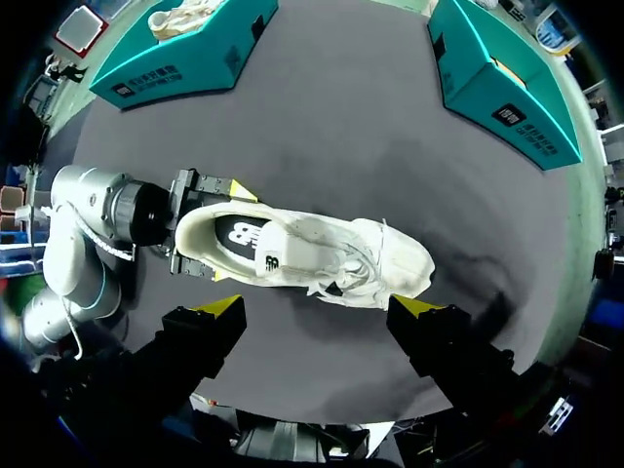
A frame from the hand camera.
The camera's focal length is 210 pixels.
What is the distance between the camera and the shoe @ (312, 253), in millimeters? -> 183 millimeters from the camera.
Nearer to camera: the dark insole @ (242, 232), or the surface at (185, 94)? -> Looks like the dark insole @ (242, 232).
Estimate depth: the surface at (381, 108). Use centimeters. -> Around 27.0 centimeters.
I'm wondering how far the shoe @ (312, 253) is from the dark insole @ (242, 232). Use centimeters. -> About 9.7 centimeters apart.
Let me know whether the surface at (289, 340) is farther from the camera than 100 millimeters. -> yes
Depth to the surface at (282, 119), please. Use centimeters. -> Close to 27.3 centimeters.
